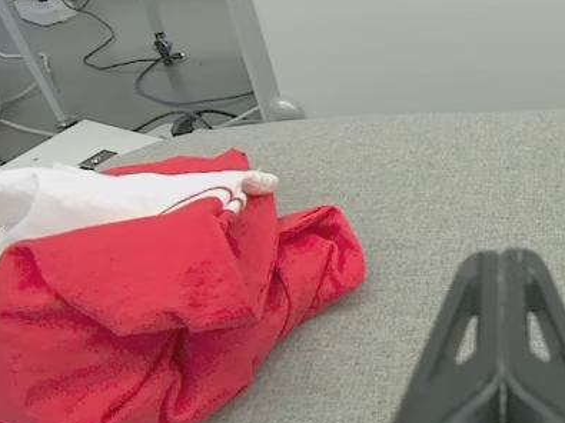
depth at point <303, 235>: 306 millimeters
point <381, 15> vs point <266, 146> farther: point <381, 15>
point <39, 273> range from camera: 243 millimeters
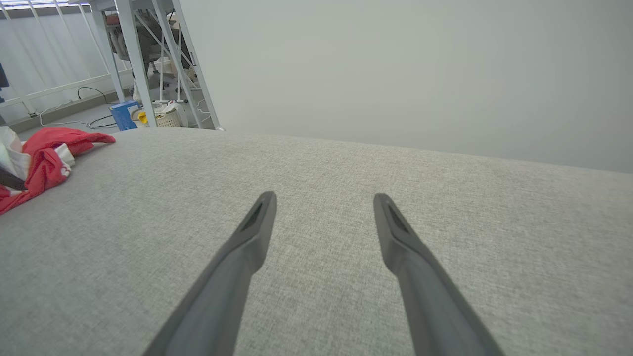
depth at point <243, 41>: 524 millimeters
point <478, 12> vs point <384, 302> farther: point <478, 12>
point <423, 162> range from camera: 229 millimeters
